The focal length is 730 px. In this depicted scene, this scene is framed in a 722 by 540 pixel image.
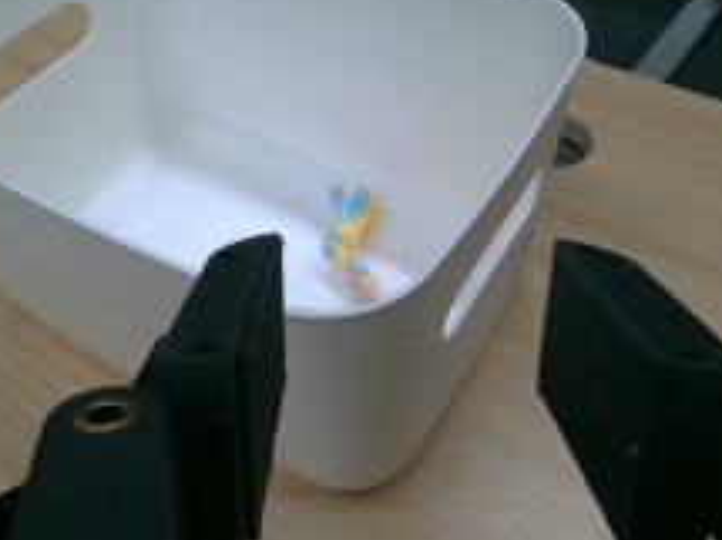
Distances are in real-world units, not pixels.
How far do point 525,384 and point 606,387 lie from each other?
10.48 inches

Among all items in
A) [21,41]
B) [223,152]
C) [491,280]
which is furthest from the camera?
[21,41]

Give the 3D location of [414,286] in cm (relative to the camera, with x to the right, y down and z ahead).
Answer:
(1.5, 0.5, 20.1)

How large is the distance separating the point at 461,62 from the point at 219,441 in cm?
28.4

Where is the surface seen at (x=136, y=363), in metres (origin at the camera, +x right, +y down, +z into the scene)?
(-0.099, 0.041, 0.320)

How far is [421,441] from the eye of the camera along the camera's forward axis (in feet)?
1.01

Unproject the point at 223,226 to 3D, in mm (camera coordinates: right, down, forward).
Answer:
(-77, -25, 411)

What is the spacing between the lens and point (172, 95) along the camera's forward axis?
0.44 metres

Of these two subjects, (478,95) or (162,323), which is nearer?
(162,323)

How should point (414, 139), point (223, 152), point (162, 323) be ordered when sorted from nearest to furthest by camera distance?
1. point (162, 323)
2. point (414, 139)
3. point (223, 152)

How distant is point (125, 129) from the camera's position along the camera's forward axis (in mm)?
430

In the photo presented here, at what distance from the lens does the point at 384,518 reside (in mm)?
308

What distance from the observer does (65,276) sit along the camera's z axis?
0.28m

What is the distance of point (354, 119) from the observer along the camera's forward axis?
15.43 inches

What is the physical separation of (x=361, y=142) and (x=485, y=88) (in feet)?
0.30

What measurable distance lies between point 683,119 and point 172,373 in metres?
0.45

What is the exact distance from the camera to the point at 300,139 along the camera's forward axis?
42.6 centimetres

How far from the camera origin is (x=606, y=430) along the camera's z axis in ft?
0.28

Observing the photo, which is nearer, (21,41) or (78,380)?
(78,380)

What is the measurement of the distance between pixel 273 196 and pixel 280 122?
4.4 cm

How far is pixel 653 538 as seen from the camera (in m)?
0.08

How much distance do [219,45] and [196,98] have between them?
0.147 ft
